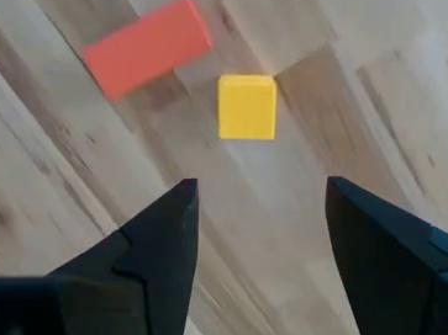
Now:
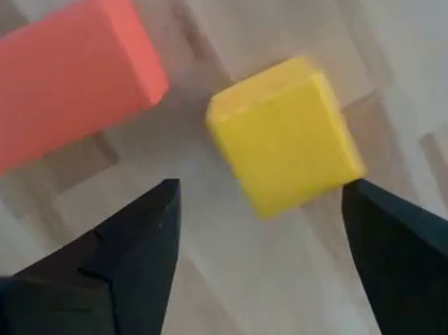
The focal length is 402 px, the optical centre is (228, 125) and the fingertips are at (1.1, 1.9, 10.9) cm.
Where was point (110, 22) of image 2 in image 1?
[192, 8]
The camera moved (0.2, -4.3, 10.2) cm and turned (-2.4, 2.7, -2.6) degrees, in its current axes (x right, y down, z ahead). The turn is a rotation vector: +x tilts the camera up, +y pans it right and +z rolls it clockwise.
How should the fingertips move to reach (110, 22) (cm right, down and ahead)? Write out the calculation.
Same point in image 1: (192, 8)
Lens distortion: small
Without the rotation = (192, 8) rotated by (2.4, -2.7, 2.6) degrees = (178, -13)
Shift in x = 178 - 110 = 68 px
Pixels from centre = 178 - 228 = -50 px
Depth = (focal length * move right - pixels from centre * move ahead) / shift = (402 * 0.2 - (-50) * 10.2) / 68 = (80.4 - (-510)) / 68 = 590.4 / 68 = 8.7 cm
Right of the camera = (x - centre x) * depth / focal length = (110 - 228) * 8.7 / 402 = -2.6 cm
Down from the camera = (y - centre y) * depth / focal length = (22 - 125) * 8.7 / 402 = -2.2 cm
From the fingertips = (right, down, depth) - fingertips = (-2.6, -2.2, 8.7) - (1.1, 1.9, 10.9) = (-3.7, -4.1, -2.2) cm
If I closed now, would that point be between the fingertips? no
